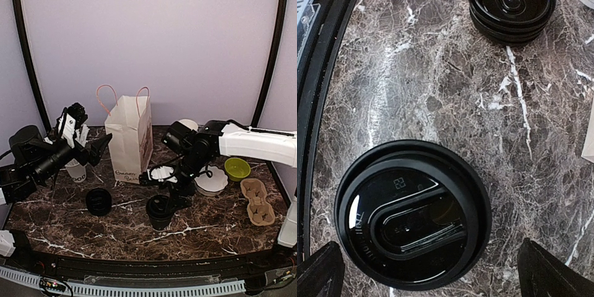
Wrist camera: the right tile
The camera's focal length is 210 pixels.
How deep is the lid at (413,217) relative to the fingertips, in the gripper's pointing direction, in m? 0.013
